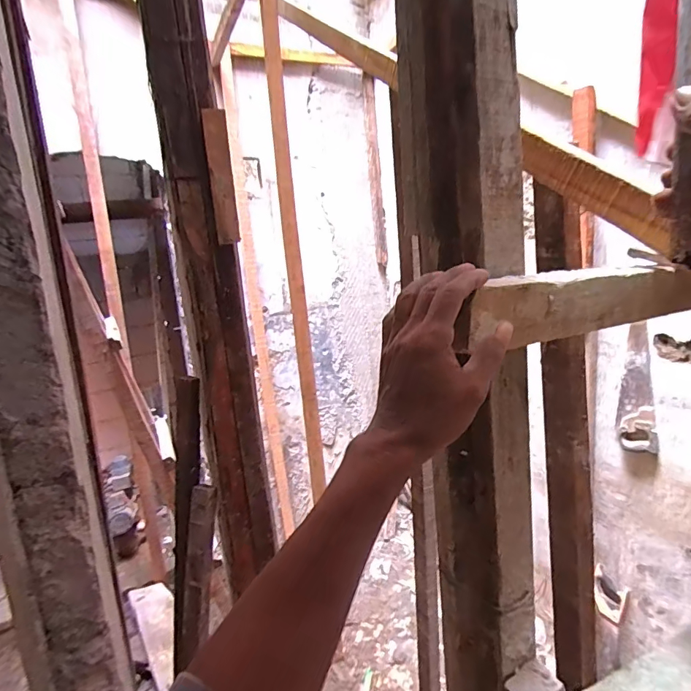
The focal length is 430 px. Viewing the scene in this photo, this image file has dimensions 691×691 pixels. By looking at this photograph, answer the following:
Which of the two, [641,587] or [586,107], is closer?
[586,107]

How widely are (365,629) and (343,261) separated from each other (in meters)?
1.765

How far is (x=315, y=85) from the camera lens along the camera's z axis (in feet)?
6.721

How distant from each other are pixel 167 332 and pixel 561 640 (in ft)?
8.364

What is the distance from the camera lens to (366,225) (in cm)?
238.8

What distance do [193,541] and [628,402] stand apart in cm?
133.6

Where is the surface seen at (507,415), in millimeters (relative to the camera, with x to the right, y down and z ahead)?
(177, 75, 470)

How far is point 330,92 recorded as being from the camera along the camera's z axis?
6.871 ft

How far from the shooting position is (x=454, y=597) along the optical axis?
56.9 centimetres

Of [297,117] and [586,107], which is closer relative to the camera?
[586,107]

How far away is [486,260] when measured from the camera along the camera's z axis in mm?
429

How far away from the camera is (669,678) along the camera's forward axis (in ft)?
1.715

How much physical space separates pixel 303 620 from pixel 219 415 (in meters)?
0.852

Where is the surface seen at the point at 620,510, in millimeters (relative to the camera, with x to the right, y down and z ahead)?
(918, 545, 1445)

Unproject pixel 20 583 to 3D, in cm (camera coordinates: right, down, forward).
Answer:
(-58.5, 42.6, 81.8)

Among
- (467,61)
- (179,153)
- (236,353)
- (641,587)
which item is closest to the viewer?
(467,61)

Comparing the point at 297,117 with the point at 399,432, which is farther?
the point at 297,117

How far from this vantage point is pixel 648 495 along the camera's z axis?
1.344 metres

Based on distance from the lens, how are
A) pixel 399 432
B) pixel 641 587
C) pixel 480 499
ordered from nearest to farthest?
pixel 399 432 < pixel 480 499 < pixel 641 587

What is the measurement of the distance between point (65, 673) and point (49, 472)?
1.295ft

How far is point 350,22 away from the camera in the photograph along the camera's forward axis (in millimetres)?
2054

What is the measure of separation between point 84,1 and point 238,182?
831mm

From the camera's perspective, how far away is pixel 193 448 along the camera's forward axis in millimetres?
1160
